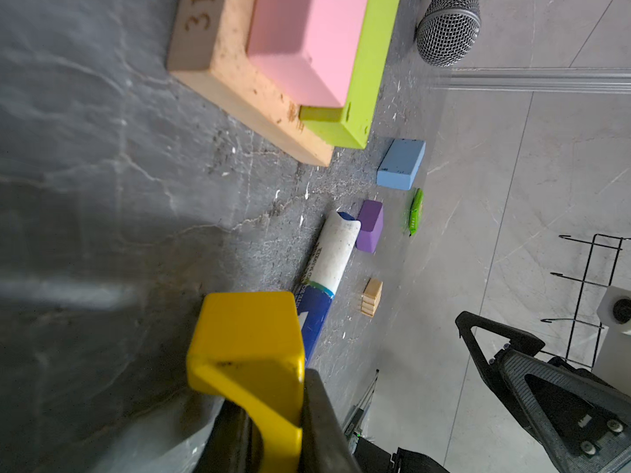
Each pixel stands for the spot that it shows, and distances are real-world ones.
Between pixel (472,425) and pixel (557,153), the distance is 60 centimetres.
The segment joining pixel (494,126) and pixel (182,440) has a length of 89 centimetres.
Pixel (414,152) and pixel (314,311) are 19 centimetres apart.
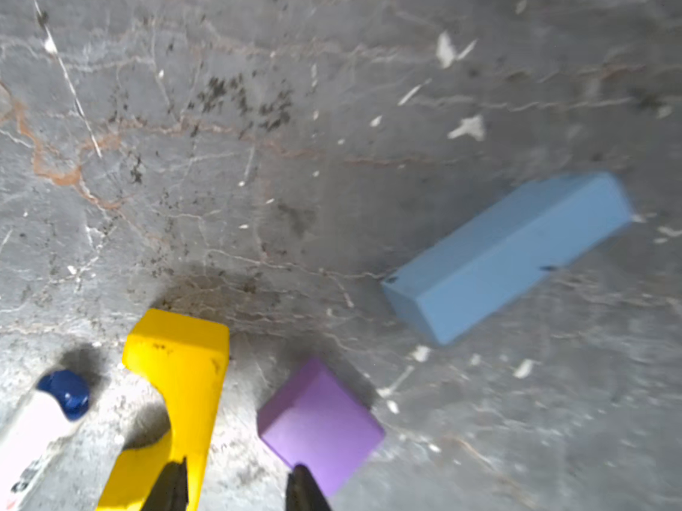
Between pixel (197,433) and pixel (473,274), the distance is 9 centimetres.
The segment joining pixel (334,361) and pixel (19,289) has a length of 11 centimetres.
Pixel (490,464) and pixel (672,143) are 12 centimetres apart.
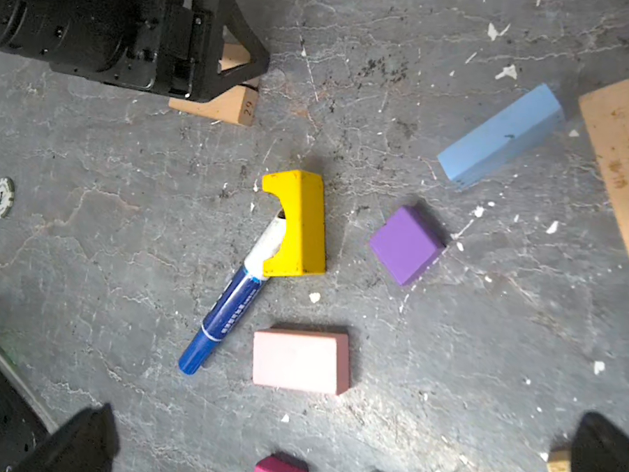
Between pixel (537,179) and pixel (380,423), the distance is 15 centimetres.
The segment joining pixel (86,164) and pixel (305,106) has a length of 24 centimetres.
Pixel (164,186) and pixel (117,312) are 10 centimetres apart.
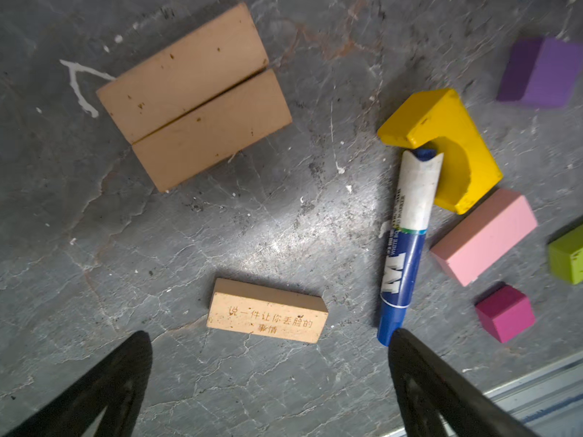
Between pixel (457,234) and pixel (125,422), the distance is 20 centimetres.
The segment joining pixel (483,64) and pixel (124,98) has a length of 19 centimetres.
Pixel (235,249) and pixel (538,288) are 25 centimetres apart.
